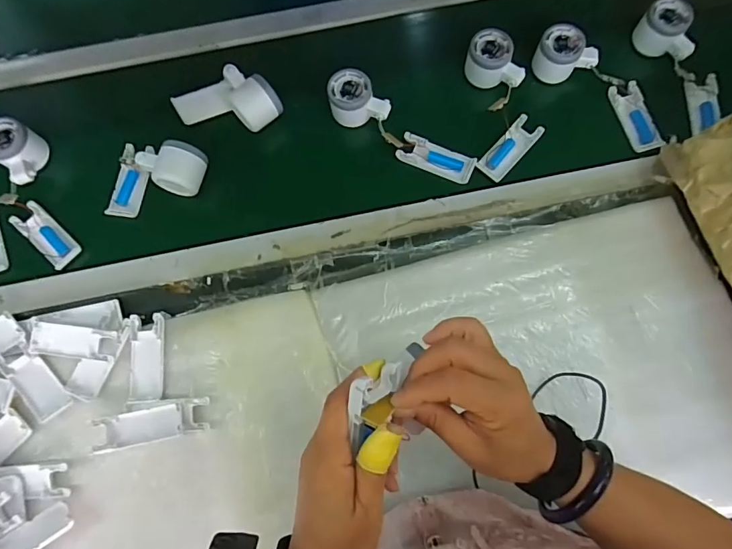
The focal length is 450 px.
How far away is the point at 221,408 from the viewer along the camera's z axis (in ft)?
1.74

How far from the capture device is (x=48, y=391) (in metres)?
0.55

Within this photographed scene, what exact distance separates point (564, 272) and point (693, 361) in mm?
179

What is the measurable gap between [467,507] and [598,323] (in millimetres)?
271

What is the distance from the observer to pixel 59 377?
0.55 meters

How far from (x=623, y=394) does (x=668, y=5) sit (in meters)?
0.53

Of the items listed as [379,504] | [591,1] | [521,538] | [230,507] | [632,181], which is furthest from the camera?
[591,1]

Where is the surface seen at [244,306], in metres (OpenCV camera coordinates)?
(-0.153, 0.040, 0.569)

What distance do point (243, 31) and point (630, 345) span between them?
69.8cm

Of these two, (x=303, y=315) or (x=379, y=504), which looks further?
(x=303, y=315)

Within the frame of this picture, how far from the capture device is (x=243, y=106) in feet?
2.00

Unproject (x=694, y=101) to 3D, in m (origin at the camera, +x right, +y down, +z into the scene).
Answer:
(0.458, -0.241, 0.605)

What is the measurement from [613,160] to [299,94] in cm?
44.6

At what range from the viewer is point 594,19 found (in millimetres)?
781

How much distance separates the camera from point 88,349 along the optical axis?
551 mm

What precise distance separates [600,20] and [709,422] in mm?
681

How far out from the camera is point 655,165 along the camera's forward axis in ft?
1.93

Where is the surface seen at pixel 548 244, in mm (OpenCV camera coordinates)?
(237, -38, 568)

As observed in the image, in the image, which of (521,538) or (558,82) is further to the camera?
(558,82)

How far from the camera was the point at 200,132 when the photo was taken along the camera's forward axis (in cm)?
66.1

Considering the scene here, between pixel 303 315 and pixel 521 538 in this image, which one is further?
pixel 303 315

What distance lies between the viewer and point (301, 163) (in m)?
0.65

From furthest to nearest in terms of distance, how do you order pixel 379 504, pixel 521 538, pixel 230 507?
pixel 230 507, pixel 521 538, pixel 379 504
